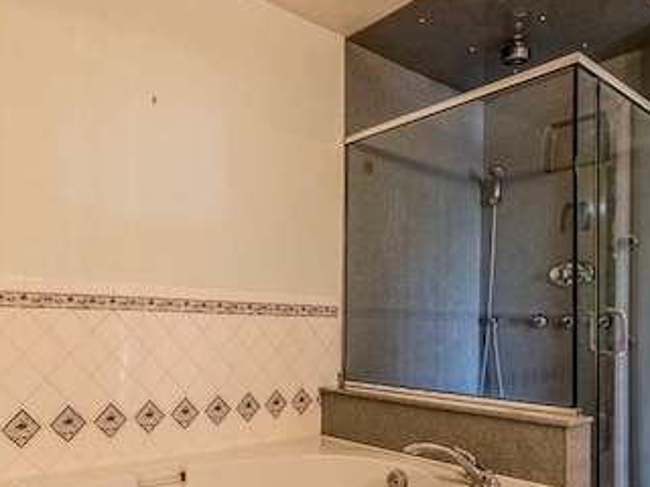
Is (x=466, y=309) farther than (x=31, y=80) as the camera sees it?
Yes

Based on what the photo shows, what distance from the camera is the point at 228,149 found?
6.85 feet

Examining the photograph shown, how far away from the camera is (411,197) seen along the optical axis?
2.72m

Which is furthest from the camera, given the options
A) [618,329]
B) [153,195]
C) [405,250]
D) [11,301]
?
[405,250]

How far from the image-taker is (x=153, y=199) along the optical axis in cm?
184

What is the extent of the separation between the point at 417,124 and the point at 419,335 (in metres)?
0.95

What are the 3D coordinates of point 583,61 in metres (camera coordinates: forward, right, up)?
(2.06, 0.83, 0.58)

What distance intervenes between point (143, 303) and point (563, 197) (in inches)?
65.9

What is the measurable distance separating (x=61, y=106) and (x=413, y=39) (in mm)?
1608

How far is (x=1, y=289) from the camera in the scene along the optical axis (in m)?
1.44

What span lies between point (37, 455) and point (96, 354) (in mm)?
349

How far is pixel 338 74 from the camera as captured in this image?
2580 mm

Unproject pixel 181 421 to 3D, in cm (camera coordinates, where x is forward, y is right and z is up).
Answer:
(179, -50, -62)

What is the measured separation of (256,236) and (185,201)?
34 cm

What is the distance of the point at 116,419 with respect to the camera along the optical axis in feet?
5.35

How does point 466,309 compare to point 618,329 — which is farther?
point 466,309

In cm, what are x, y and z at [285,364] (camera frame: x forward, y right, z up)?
(217, -17, -49)

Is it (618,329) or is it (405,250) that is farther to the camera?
(405,250)

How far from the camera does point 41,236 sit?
1549 millimetres

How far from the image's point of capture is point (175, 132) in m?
1.93

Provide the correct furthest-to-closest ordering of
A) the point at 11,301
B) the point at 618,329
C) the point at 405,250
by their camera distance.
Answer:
the point at 405,250, the point at 618,329, the point at 11,301

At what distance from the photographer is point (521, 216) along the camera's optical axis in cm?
271

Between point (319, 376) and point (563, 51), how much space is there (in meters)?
1.84
